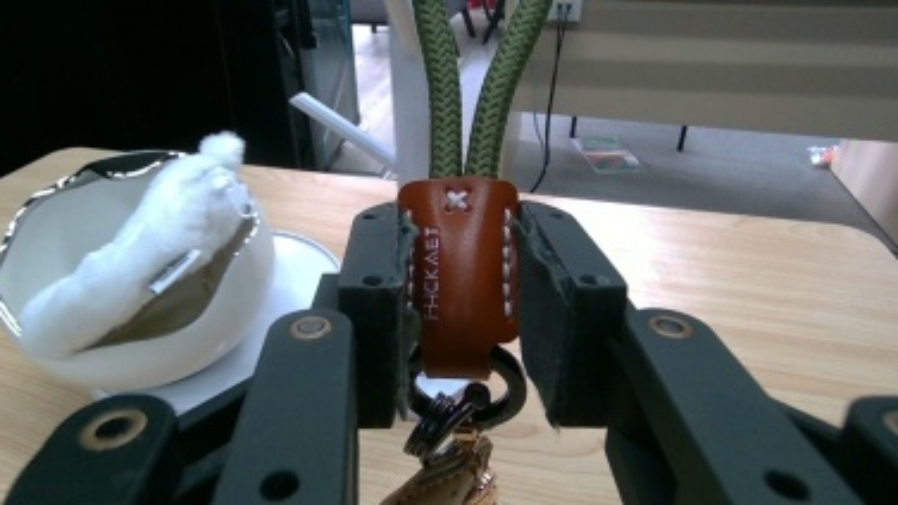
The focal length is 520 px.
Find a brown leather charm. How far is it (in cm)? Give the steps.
Location: (458, 210)
Endpoints: (458, 177), (458, 377)
Size in pixels = 377 − 177 = 200 px
Physical size ≈ 3.5 cm
Distance = focal length × physical size / size in pixels = 520 × 3.5 / 200 = 9.1 cm
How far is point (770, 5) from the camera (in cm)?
118.6
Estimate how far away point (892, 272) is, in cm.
36.7
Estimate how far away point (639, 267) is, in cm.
37.8
